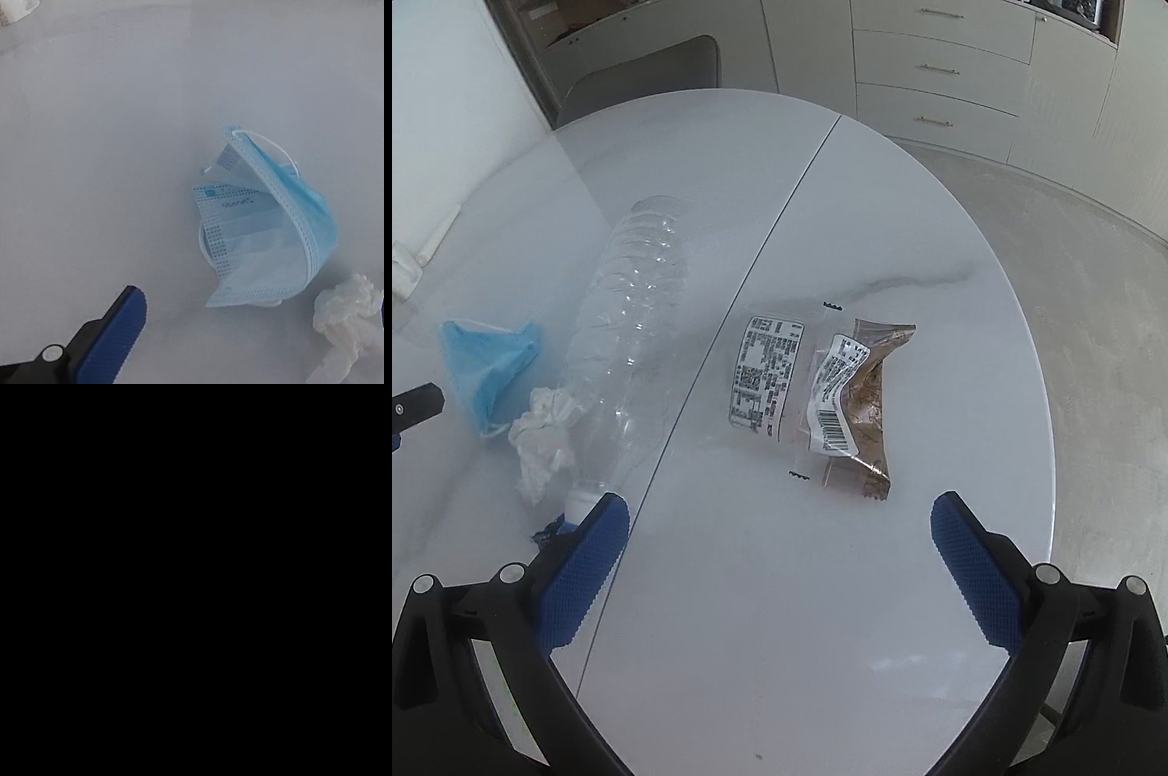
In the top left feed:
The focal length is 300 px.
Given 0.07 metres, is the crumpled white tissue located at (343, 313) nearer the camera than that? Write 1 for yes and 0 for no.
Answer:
0
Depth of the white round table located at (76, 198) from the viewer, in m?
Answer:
0.229 metres.
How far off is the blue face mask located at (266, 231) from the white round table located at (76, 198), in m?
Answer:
0.151 metres.
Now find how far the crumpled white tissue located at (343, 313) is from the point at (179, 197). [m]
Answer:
0.141 metres.
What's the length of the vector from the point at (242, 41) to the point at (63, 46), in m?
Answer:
0.226 metres.
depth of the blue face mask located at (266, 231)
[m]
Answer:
0.188 metres.
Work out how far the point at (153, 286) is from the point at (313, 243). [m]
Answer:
0.115 metres.
